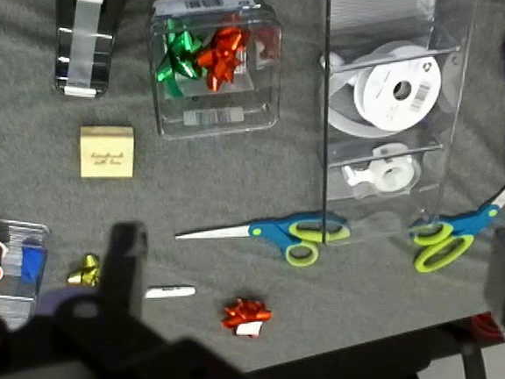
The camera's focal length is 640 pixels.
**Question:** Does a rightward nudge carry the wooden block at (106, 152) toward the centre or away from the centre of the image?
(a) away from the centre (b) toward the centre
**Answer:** (b)

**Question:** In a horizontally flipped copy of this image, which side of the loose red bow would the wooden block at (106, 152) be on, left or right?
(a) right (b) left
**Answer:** (a)

